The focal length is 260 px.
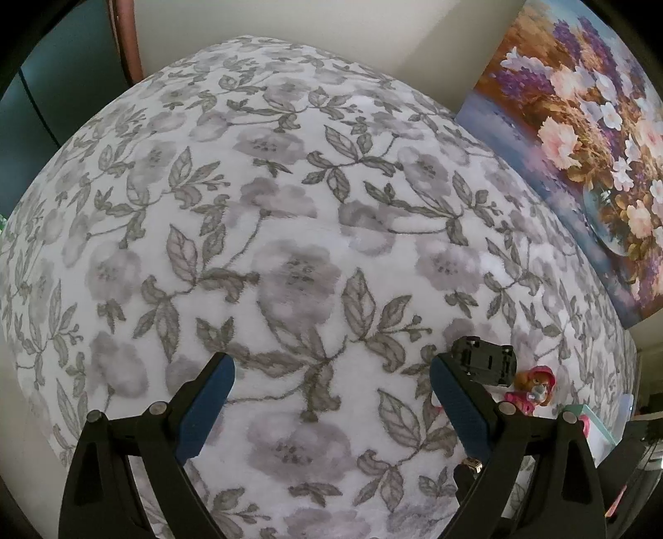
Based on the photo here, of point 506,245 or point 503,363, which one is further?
point 506,245

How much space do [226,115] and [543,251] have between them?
435 mm

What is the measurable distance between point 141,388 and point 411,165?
32.9 cm

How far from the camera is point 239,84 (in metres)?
0.260

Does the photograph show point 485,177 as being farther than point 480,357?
Yes

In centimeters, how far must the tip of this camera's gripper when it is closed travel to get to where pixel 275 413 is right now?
7.0

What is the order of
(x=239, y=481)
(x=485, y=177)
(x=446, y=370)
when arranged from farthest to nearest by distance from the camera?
(x=485, y=177)
(x=239, y=481)
(x=446, y=370)

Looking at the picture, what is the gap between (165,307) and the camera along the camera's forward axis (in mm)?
164

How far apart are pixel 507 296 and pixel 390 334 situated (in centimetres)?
14.2

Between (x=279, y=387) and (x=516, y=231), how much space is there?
12.13 inches

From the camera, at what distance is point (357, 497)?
143 mm

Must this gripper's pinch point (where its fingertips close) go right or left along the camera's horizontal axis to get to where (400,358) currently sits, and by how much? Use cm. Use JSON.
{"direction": "right", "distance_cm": 5.3}

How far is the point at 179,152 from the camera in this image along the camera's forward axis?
208 mm

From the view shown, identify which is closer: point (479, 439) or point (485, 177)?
point (479, 439)

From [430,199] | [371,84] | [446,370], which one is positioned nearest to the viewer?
[446,370]

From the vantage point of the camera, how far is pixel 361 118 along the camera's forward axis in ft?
0.862

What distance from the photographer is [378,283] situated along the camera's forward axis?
0.197m

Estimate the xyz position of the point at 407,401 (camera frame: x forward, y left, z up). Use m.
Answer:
(0.172, -0.058, -0.088)

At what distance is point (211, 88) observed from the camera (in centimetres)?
25.2

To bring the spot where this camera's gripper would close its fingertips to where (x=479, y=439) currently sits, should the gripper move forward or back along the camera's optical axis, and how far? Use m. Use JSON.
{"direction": "back", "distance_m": 0.069}

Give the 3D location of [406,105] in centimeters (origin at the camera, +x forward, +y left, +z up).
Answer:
(29.2, -11.0, 26.1)

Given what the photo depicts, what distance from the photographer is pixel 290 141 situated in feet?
0.760

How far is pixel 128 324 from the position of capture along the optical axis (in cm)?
15.4

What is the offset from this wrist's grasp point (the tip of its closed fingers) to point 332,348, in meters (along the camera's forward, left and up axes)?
(0.046, -0.002, -0.010)

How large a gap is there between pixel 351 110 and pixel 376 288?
0.768 feet

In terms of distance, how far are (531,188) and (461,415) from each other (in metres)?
0.400

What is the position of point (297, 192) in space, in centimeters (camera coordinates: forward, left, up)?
(21.1, 2.9, 8.0)
